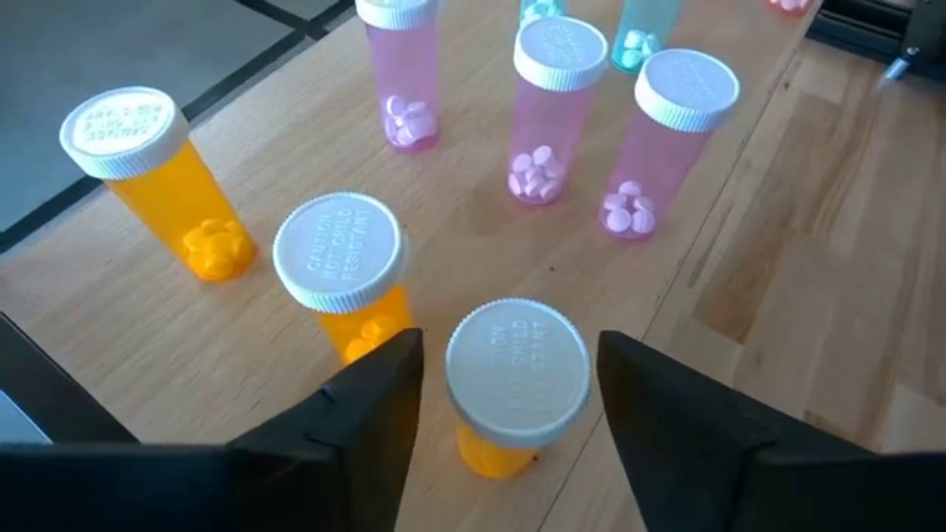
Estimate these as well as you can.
Pushing the orange bottle at 340,246 in a straight line until it touches the pink bottle at 688,86: which way does the orange bottle at 340,246 travel in the camera's view, left or right?
right
Mirror this picture across its vertical midline: is the pink bottle at 688,86 now right or left of centre?
left
Should the photographer's focus distance for the teal-green medicine bottle at 631,53 be set farther or nearer compared with that for the orange bottle at 340,246?
farther
From the camera's view, does the teal-green medicine bottle at 631,53 add to the count of things on the gripper's left side?
no
Sweeping a sheet leftward across the whole view, which ends up covered last: the teal-green medicine bottle at 631,53 or the orange bottle at 340,246?
the orange bottle
By the rule that equal-sized things look smaller with distance, which of two equal-sized objects at these positions would seem smallest, the teal-green medicine bottle at 631,53 or the pink bottle at 688,86?
the teal-green medicine bottle
